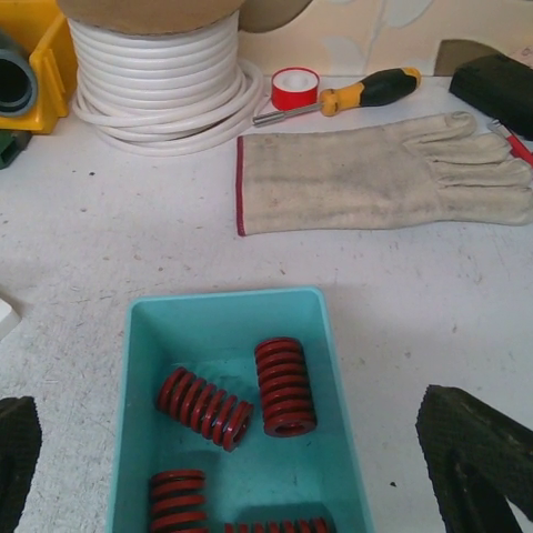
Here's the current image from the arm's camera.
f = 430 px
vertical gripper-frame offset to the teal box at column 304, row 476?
Down by 0.143 m
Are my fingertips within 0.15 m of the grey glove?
No
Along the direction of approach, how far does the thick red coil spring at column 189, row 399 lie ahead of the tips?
0.113 m
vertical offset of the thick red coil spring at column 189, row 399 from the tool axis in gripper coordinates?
Down by 0.106 m
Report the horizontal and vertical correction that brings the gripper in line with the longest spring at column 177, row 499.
Left by 0.022 m, down by 0.132 m
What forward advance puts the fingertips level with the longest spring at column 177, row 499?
0.070 m
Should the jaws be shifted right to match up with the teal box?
Yes
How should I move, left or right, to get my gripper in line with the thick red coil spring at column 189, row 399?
Left
